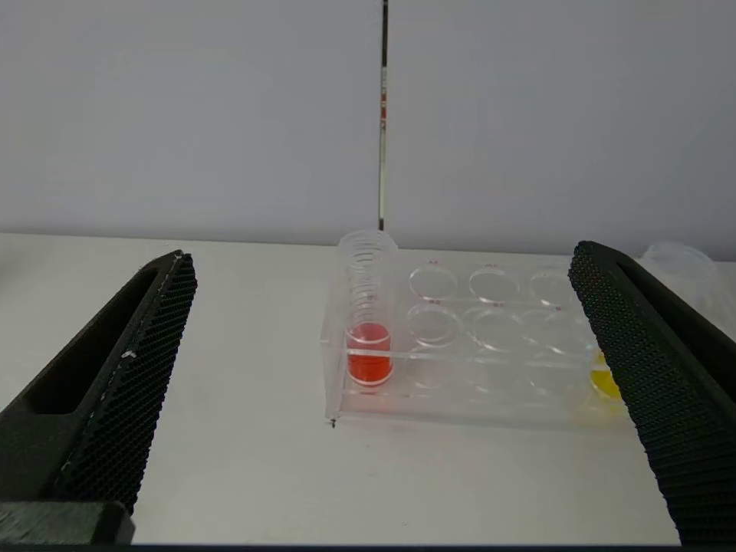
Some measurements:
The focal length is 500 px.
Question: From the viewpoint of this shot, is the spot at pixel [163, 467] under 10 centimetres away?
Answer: No.

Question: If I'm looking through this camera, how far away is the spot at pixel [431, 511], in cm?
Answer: 27.4

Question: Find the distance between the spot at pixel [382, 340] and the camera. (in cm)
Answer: 28.6

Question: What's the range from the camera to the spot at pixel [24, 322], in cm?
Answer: 37.8

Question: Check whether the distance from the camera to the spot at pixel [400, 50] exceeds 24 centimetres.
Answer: Yes.

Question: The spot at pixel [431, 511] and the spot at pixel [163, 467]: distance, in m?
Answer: 0.158

